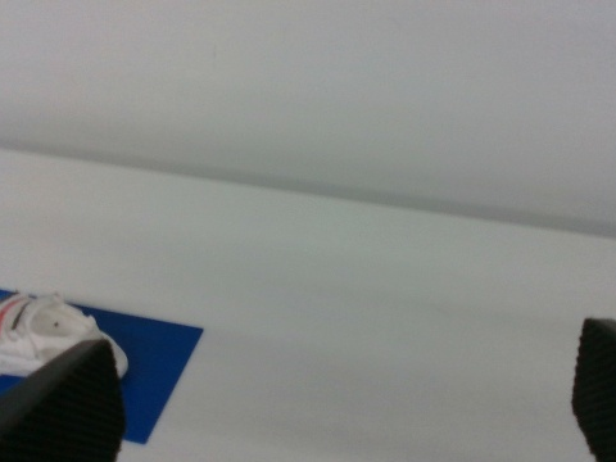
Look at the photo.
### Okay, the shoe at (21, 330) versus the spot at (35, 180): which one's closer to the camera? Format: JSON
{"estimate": "shoe at (21, 330)"}

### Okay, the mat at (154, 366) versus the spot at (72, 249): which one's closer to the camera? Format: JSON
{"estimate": "mat at (154, 366)"}

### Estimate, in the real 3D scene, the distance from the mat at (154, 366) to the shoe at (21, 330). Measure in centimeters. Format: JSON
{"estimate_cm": 9}

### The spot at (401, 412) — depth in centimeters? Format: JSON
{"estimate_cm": 41}

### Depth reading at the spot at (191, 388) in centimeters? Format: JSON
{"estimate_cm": 41}

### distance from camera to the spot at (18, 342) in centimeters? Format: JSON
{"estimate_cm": 39}

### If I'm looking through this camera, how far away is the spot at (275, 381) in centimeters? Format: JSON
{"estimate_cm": 42}

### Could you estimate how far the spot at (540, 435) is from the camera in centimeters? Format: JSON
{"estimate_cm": 40}

